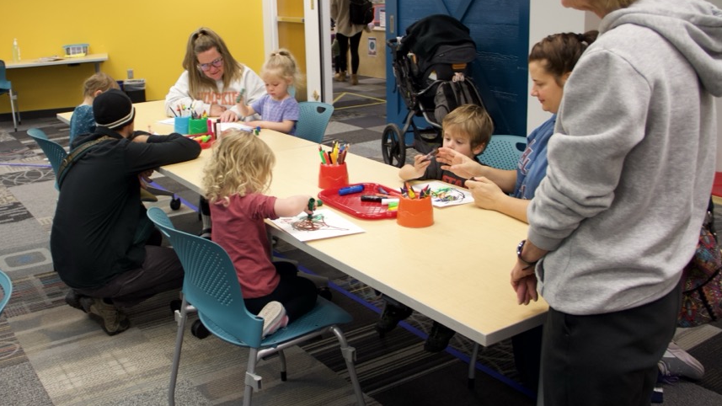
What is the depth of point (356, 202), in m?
2.623
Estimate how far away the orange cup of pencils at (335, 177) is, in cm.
279.7
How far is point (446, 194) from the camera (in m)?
2.715
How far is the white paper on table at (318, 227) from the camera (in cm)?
242.2
